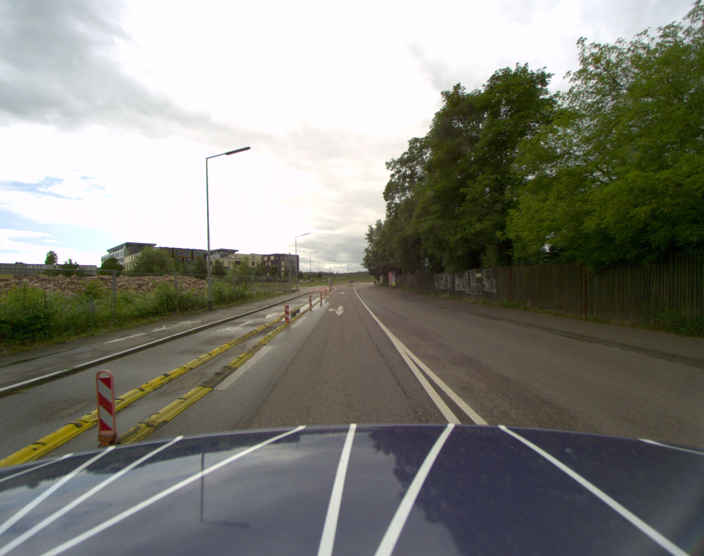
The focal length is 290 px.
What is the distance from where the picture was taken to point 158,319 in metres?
11.9

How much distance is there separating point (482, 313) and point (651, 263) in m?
6.00

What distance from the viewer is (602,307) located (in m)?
9.64

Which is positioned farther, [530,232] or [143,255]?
[143,255]

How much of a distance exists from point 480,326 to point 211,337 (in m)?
9.37

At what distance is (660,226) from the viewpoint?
23.9ft

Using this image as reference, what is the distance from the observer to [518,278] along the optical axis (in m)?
13.7

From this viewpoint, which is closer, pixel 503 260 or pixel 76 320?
pixel 76 320

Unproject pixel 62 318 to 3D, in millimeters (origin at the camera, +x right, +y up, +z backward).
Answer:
(-9228, -1283, -9300)

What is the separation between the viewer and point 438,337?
8.54m

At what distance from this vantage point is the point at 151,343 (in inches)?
325

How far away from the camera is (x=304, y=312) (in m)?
15.1

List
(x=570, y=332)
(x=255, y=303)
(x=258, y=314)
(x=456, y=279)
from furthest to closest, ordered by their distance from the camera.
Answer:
1. (x=255, y=303)
2. (x=456, y=279)
3. (x=258, y=314)
4. (x=570, y=332)

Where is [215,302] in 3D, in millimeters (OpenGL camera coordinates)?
(-8208, -1478, -17431)

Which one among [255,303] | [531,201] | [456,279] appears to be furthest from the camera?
[255,303]

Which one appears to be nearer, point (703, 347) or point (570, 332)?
point (703, 347)

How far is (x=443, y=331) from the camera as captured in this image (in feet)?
31.1

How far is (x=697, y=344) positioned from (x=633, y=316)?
1987 millimetres

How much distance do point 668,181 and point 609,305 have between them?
5.27m

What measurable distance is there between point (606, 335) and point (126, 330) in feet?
48.7

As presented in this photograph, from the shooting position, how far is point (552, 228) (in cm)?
818

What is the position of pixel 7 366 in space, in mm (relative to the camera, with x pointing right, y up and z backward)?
(-7172, -1848, -6065)

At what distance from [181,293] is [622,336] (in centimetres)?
1683
